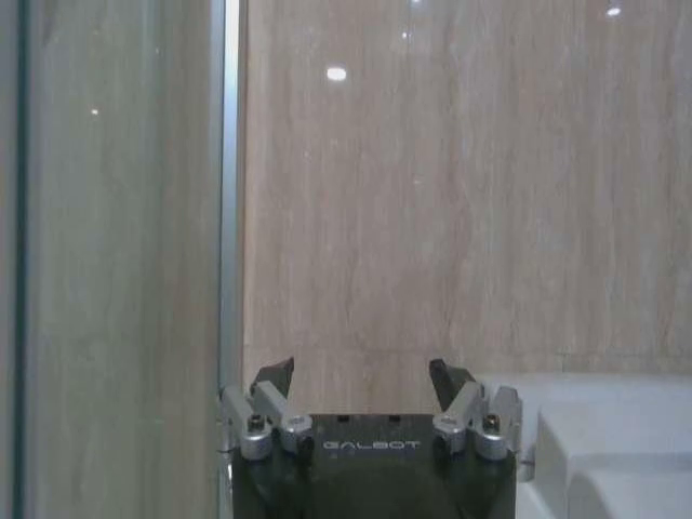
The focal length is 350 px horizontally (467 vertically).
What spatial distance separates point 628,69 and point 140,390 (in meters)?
0.862

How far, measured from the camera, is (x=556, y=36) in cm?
62.1

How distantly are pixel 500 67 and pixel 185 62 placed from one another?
0.532 metres

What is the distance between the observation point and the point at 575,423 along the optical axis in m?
0.377

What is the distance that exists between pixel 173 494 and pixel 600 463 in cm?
51.7

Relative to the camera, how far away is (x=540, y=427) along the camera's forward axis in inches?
15.59

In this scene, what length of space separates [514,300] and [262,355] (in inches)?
17.61

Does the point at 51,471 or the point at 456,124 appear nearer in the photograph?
the point at 51,471

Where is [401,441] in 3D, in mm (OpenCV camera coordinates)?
(19, 50, 131)

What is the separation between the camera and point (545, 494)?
36.6 centimetres

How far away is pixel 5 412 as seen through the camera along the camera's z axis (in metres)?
0.231

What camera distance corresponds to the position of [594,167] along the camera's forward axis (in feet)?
2.044

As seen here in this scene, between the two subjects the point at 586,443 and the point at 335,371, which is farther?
the point at 335,371

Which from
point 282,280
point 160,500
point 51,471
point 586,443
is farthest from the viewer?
point 282,280

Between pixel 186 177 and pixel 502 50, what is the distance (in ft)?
1.854

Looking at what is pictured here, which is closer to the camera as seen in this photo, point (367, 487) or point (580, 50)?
point (367, 487)

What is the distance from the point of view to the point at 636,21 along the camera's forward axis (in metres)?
0.627

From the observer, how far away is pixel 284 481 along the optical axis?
0.118 meters

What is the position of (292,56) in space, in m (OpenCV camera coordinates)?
(-0.101, -0.272, 0.610)

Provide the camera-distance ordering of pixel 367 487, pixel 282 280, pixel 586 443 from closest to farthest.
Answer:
pixel 367 487, pixel 586 443, pixel 282 280

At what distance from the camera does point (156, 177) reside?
0.556 metres

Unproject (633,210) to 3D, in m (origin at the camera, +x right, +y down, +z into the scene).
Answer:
(0.508, -0.073, 0.627)

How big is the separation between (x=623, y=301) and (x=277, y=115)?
0.665 metres
